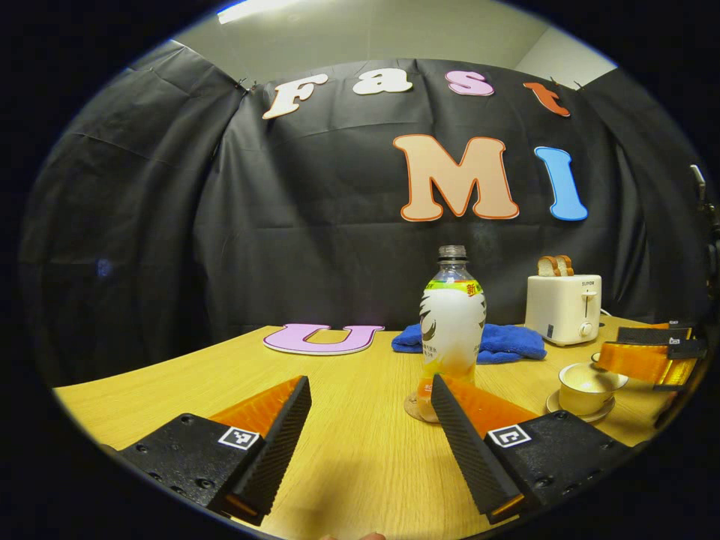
depth check: the surface at [265, 363] vs the round coaster at pixel [415, 410], which is farther
Tell me briefly.
=> My answer is the surface at [265, 363].
What depth does the camera see the surface at [301, 341] at? I need it in millimetres. Roughly is fine. Tell me briefly.
=> It's about 587 mm away.
Tell me how far into the scene the surface at [523, 415] sits, measured from the camera. I need it in millimetres. Roughly is fine. Tell me briefly.
=> Looks like 74 mm.
